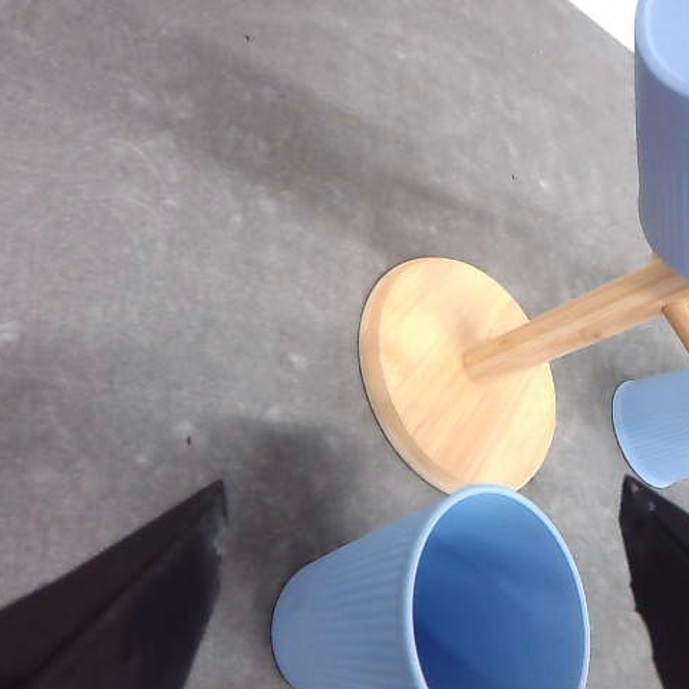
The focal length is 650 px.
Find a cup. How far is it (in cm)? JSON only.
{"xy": [461, 596], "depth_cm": 27.5}
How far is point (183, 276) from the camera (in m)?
0.305
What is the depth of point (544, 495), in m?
0.413
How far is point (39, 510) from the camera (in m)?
0.235
